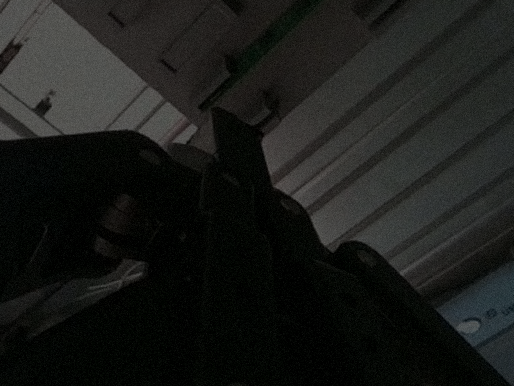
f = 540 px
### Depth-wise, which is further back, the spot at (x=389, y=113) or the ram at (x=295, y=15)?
The spot at (x=389, y=113)

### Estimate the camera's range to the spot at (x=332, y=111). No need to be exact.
38 cm

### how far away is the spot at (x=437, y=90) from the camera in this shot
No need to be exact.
38 cm

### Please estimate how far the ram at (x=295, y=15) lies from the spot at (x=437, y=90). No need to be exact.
12 cm

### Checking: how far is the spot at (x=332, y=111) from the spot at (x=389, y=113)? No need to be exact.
4 cm

